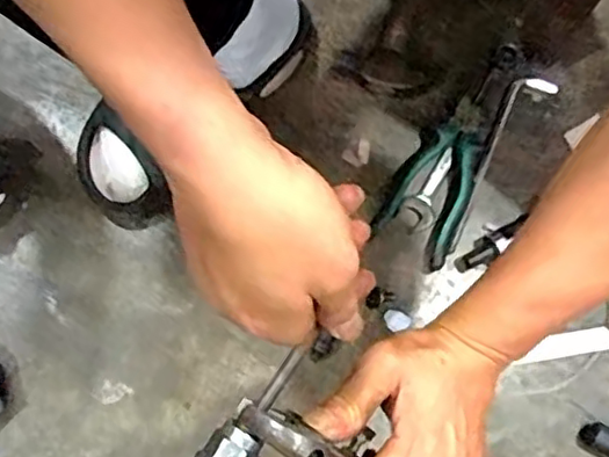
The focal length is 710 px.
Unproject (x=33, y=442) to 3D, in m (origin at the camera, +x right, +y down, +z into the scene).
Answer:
(-0.251, 0.197, 0.618)

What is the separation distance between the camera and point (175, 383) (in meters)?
0.638

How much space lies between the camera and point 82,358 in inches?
25.02

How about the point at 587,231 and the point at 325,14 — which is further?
the point at 325,14

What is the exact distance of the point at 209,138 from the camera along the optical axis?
0.261 metres

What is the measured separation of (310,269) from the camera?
29.4 cm

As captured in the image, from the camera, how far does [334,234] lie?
294 millimetres

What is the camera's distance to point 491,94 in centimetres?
73.1

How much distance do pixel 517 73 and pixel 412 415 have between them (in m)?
0.462

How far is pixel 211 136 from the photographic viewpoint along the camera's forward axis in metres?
0.262

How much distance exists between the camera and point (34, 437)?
2.024 ft

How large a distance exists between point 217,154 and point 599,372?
0.541 metres

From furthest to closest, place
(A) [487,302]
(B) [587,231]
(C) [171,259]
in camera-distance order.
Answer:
1. (C) [171,259]
2. (A) [487,302]
3. (B) [587,231]

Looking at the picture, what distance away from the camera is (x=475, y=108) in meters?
0.718

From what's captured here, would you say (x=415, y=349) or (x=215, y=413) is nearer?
(x=415, y=349)

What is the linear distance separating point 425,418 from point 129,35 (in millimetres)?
252

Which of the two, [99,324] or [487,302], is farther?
[99,324]

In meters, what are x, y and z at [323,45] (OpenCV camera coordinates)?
(0.016, -0.184, 0.738)

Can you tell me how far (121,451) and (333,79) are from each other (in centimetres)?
41.9

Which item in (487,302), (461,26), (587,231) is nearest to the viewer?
(587,231)

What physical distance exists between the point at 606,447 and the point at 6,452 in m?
0.543

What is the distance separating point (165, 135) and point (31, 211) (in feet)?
1.561

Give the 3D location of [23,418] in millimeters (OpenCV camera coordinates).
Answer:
(-258, 174, 616)
